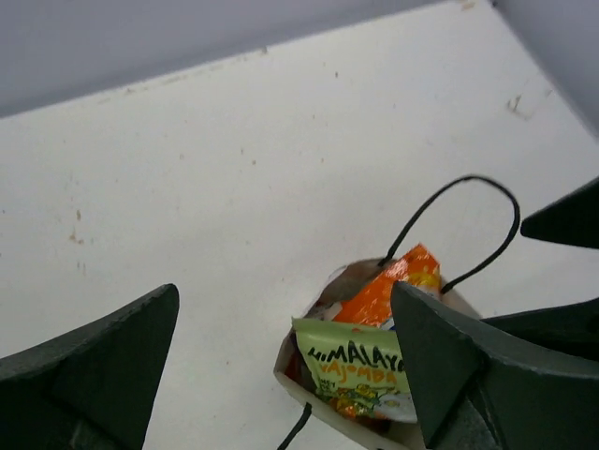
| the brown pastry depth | no brown pastry in view |
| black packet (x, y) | not visible |
| the green packet @ (360, 367) side relative to gripper (left/right) | right |
